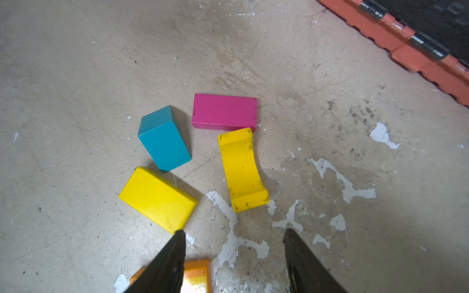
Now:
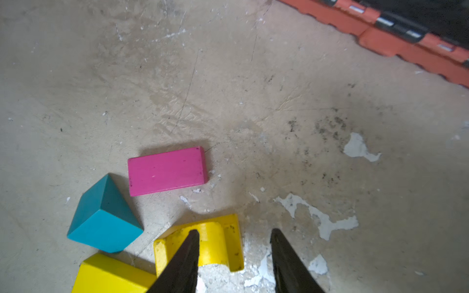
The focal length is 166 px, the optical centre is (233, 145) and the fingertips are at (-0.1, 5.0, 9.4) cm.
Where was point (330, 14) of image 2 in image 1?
[373, 28]
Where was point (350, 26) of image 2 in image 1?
[387, 40]
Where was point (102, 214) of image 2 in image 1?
[170, 126]
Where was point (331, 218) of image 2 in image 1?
[353, 186]
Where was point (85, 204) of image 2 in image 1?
[150, 120]
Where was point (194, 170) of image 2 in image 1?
[249, 115]
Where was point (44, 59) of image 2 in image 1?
[133, 5]
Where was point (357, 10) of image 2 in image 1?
[397, 26]
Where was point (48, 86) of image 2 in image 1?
[132, 26]
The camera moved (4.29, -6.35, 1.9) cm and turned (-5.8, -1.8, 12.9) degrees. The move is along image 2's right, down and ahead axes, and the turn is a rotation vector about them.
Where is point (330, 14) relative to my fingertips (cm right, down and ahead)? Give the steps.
Same point in image 1: (373, 28)
Lens distortion: small
Without the rotation = (373, 28) rotated by (5.8, 1.8, -12.9) degrees = (360, -37)
Shift in y = -37 - 14 = -51 px
Pixels from centre = -37 - 145 = -182 px
Depth = (focal length × move down - pixels from centre × move ahead) / shift = (166 × (-6.35) - (-182) × 1.9) / (-51) = (-1054.1 - (-345.8)) / (-51) = -708.3 / (-51) = 13.9 cm
Right of the camera ≈ 8.2 cm
Down from the camera ≈ -10.4 cm
Offset = (right, down, depth) - fingertips = (8.2, -10.4, 13.9) - (-0.1, 5.0, 9.4) = (8.3, -15.4, 4.5) cm
Between the fingers? no
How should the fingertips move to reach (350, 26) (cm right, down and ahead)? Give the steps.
Same point in image 1: (387, 40)
Lens distortion: small
Without the rotation = (387, 40) rotated by (5.8, 1.8, -12.9) degrees = (378, -26)
Shift in y = -26 - 26 = -52 px
Pixels from centre = -26 - 145 = -171 px
Depth = (focal length × move down - pixels from centre × move ahead) / shift = (166 × (-6.35) - (-171) × 1.9) / (-52) = (-1054.1 - (-324.9)) / (-52) = -729.2 / (-52) = 14.0 cm
Right of the camera ≈ 9.9 cm
Down from the camera ≈ -9.5 cm
Offset = (right, down, depth) - fingertips = (9.9, -9.5, 14.0) - (-0.1, 5.0, 9.4) = (10.0, -14.5, 4.6) cm
Between the fingers? no
